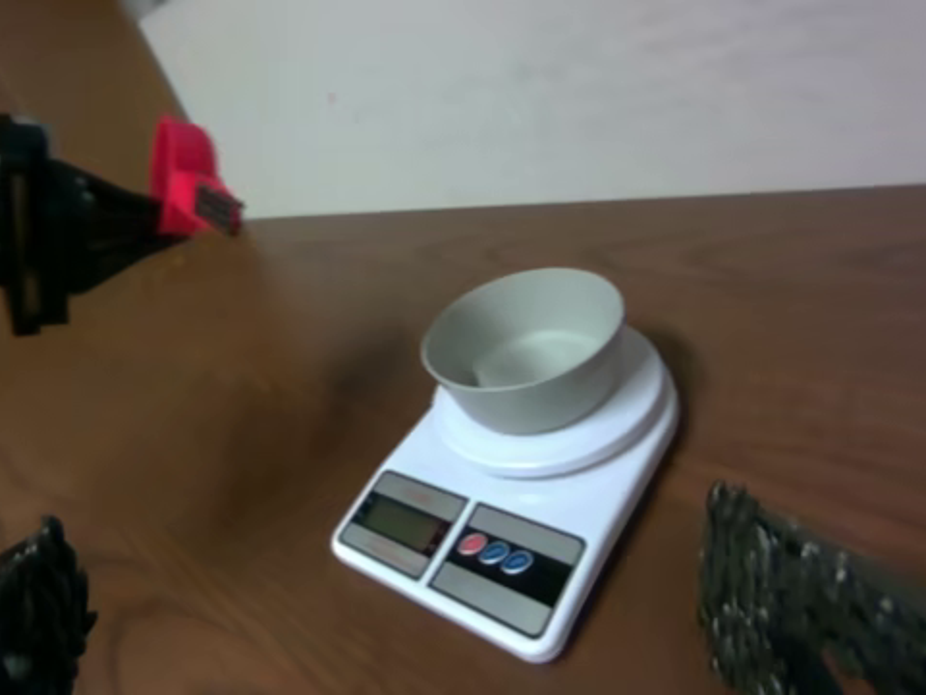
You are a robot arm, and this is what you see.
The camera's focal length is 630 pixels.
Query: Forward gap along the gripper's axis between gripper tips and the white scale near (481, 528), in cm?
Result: 19.6
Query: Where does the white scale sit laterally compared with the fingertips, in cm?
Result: right 5.7
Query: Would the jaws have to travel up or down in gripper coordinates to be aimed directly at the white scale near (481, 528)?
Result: down
